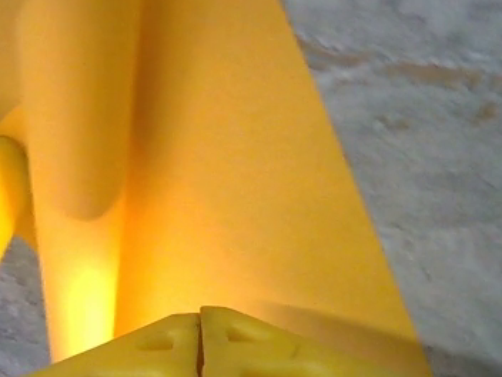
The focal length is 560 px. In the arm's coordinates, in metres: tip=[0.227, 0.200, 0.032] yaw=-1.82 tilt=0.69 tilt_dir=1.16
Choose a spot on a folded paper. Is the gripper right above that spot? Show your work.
Folded paper: at (221, 126)
Where the gripper would land: (258, 288)
Error right in the picture ≈ -0.008 m
Error up in the picture ≈ 0.032 m
Picture right, in the arm's axes = (cos(yaw), sin(yaw)) = (cos(-1.82), sin(-1.82)) = (-0.247, -0.969)
Picture up, in the arm's axes = (-sin(yaw), cos(yaw)) = (0.969, -0.247)
Move = error right · picture right + error up · picture up = -0.008 · (-0.247, -0.969) + 0.032 · (0.969, -0.247) = (0.033, 0.000) m
New position = tip + move = (0.227, 0.200) + (0.033, 0.000) = (0.260, 0.200) m
Length of the move = √(0.033² + 0.000²) = 0.033 m
Lined up (within 0.02 m)? 0.033 ≥ 0.02, so no
